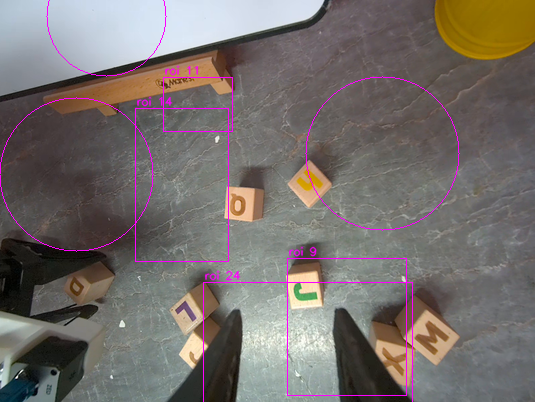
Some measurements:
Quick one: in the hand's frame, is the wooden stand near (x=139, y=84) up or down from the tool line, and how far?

81 millimetres up relative to the gripper axis.

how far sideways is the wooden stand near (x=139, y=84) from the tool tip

Roughly 139 millimetres to the left.

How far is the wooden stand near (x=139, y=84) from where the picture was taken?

210 millimetres or so.

